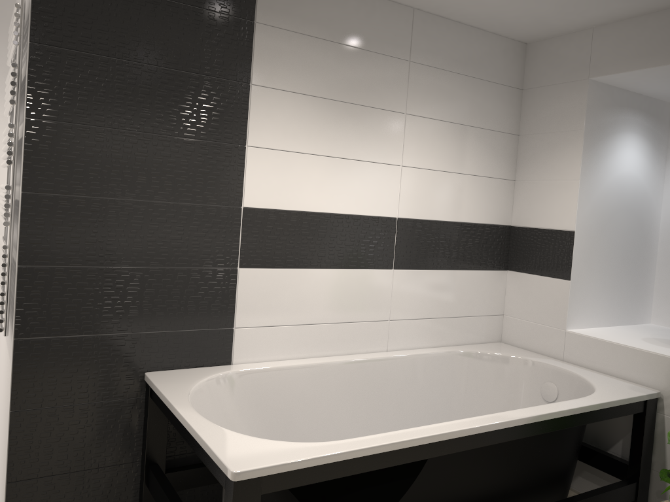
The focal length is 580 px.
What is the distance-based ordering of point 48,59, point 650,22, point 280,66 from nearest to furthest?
point 48,59 → point 280,66 → point 650,22

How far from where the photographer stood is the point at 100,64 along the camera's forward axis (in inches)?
90.3

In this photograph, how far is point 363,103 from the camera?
2960mm

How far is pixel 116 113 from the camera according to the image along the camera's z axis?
234 cm

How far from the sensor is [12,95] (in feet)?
7.20

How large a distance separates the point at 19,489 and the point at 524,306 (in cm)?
273

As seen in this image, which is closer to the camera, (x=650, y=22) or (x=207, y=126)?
(x=207, y=126)

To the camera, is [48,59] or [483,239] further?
[483,239]

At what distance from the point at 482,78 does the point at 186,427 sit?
2512 millimetres

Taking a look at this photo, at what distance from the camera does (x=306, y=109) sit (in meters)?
2.79

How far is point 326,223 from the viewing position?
2.89 meters

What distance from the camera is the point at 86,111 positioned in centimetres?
228

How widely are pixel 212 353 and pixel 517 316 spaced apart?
189 centimetres

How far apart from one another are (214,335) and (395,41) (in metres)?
1.75

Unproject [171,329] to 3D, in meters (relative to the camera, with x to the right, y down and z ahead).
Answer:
(-0.71, 0.42, 2.52)

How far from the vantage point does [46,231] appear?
2.24m

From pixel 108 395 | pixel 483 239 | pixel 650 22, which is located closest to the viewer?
pixel 108 395

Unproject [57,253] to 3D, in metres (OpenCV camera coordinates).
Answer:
(-1.08, 0.09, 2.26)

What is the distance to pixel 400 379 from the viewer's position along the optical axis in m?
3.09

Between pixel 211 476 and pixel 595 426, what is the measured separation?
1.99 meters

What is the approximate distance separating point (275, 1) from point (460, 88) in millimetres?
1198

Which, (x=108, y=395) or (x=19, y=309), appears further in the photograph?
(x=108, y=395)

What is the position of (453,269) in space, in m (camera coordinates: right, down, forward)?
(0.69, 0.22, 3.37)
